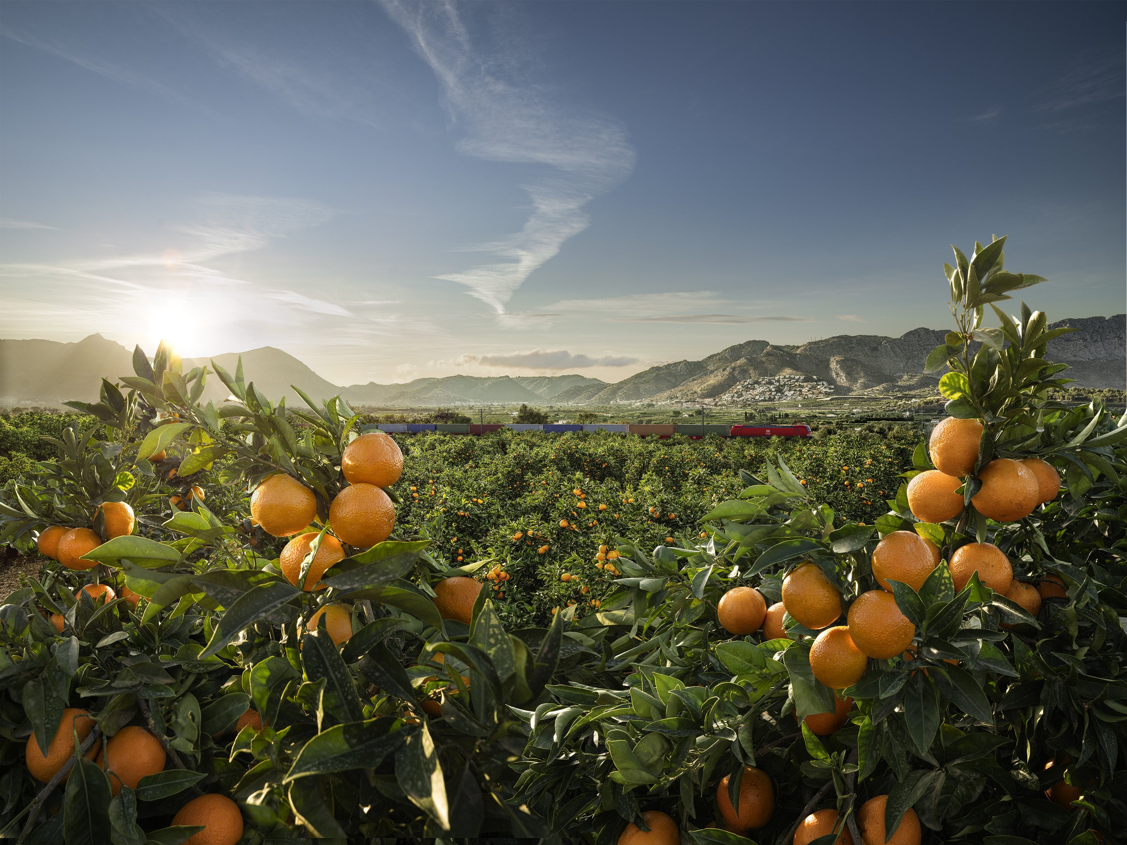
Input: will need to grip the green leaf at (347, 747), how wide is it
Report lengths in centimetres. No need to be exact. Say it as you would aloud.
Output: four centimetres
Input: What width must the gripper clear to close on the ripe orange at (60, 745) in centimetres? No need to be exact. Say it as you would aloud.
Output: eight centimetres
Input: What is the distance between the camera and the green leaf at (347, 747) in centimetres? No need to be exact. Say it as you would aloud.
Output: sixty centimetres
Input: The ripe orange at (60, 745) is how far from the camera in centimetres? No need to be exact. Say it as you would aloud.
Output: sixty-five centimetres
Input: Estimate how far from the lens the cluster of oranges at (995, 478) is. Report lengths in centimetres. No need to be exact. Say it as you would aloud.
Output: sixty-six centimetres
